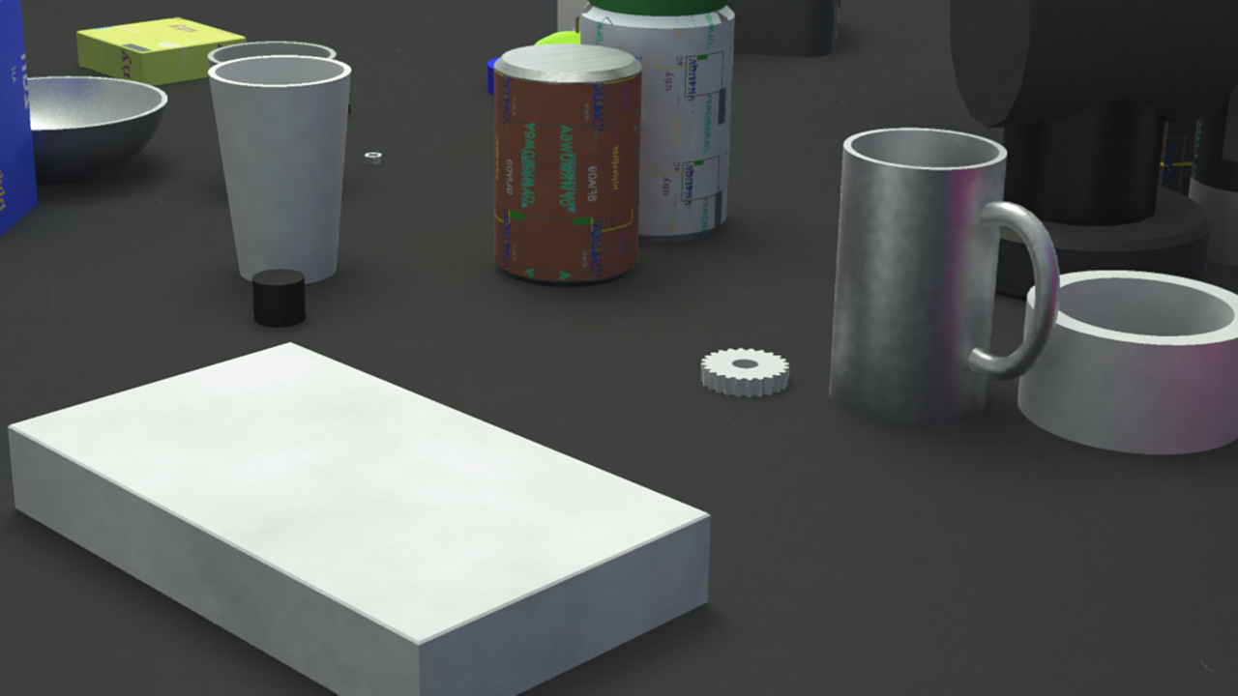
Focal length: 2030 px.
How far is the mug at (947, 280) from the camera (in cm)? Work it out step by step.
Physical size ≈ 12.7 cm
Edges: (939, 425), (956, 132)
Apparent size = √((956 − 939)² + (425 − 132)²) = 293 px
Distance = focal length × physical size / apparent size = 2030 × 12.7 / 293 = 88.0 cm
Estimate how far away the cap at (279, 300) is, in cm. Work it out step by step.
Physical size ≈ 2.8 cm
Edges: (279, 269), (279, 327)
Apparent size = 327 − 269 = 58 px
Distance = focal length × physical size / apparent size = 2030 × 2.8 / 58 = 98.0 cm
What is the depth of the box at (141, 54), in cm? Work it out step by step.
Physical size ≈ 12.3 cm
Edges: (78, 63), (245, 41)
Apparent size = √((245 − 78)² + (63 − 41)²) = 168 px
Distance = focal length × physical size / apparent size = 2030 × 12.3 / 168 = 148.6 cm
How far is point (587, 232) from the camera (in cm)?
100.7
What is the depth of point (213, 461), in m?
0.72
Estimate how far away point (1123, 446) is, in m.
0.83
